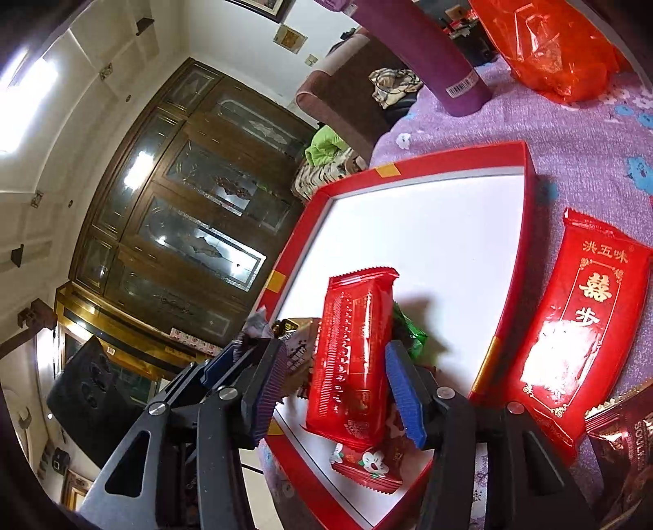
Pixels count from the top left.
Pixel (282, 332) — depth?
Options: 21 cm | 10 cm | 15 cm | 30 cm
21 cm
Pixel (302, 257) — depth?
Options: 32 cm | 16 cm | 64 cm
32 cm
Pixel (356, 150) — depth?
Options: 14 cm | 61 cm | 29 cm | 127 cm
127 cm
Pixel (222, 151) — depth?
Options: 401 cm | 154 cm | 649 cm | 248 cm
248 cm
